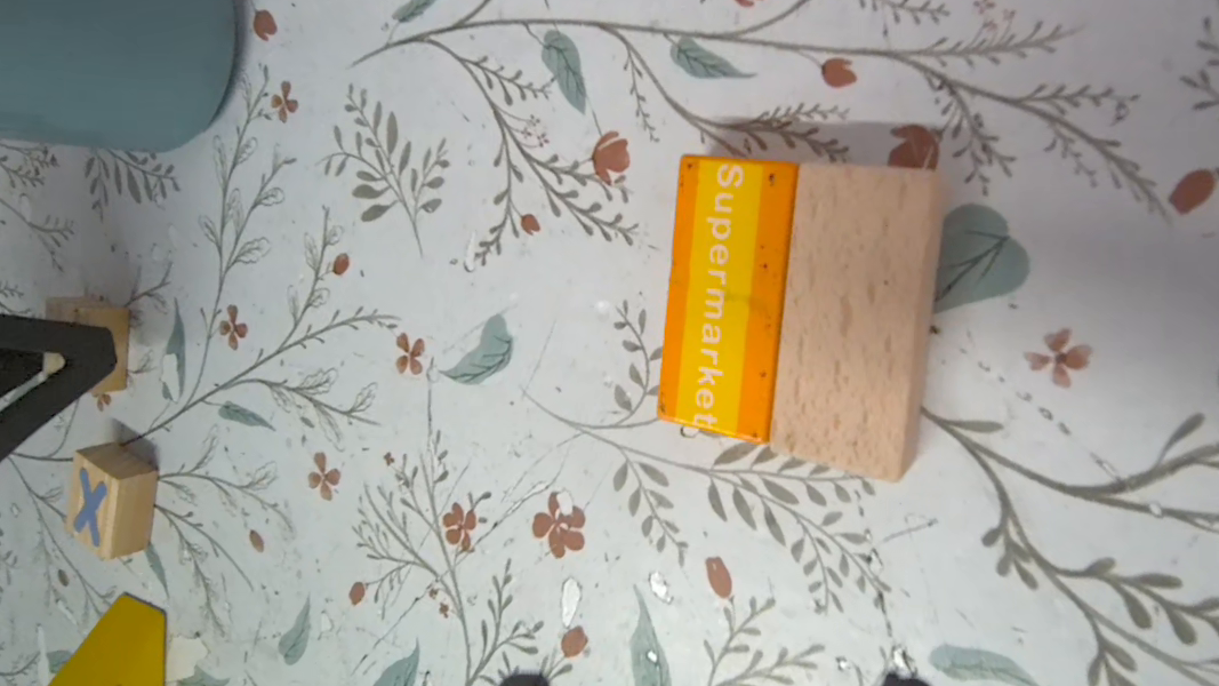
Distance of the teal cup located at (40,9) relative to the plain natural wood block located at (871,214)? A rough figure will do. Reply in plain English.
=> About 227 mm, straight-line.
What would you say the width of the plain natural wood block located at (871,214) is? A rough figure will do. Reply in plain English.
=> Looks like 30 mm.
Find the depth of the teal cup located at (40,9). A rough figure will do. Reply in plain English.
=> Around 207 mm.
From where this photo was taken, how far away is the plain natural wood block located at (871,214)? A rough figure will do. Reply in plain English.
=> That's 157 mm.
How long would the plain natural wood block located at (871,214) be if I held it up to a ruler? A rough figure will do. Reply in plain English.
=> I'd say 59 mm.
